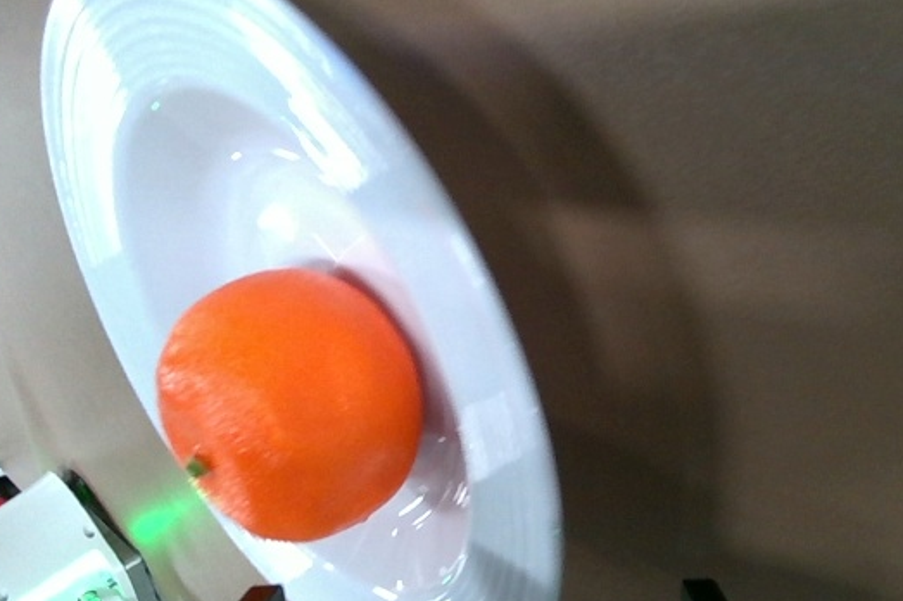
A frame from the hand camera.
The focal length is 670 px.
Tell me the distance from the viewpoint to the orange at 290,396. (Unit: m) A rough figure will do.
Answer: 0.16 metres
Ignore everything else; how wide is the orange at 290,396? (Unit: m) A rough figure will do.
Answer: 0.07 metres
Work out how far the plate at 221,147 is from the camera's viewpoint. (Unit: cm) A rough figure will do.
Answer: 19 centimetres
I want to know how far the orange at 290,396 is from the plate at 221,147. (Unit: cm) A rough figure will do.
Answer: 8 centimetres
